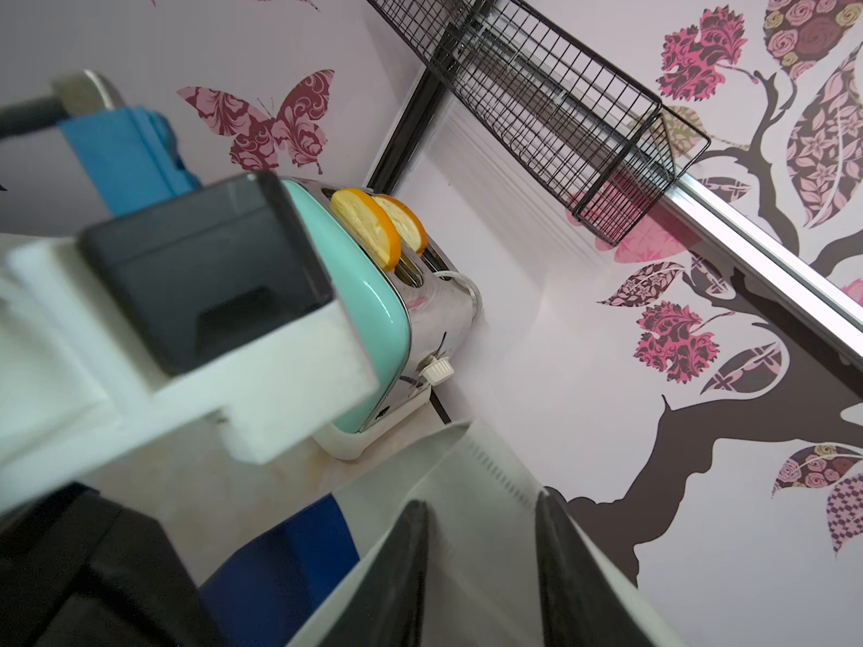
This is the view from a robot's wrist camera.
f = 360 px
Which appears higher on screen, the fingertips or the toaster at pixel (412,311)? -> the toaster at pixel (412,311)
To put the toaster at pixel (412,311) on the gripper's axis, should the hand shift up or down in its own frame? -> down
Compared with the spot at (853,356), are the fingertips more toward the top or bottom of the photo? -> bottom
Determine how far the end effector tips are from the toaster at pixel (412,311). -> 27.7 cm
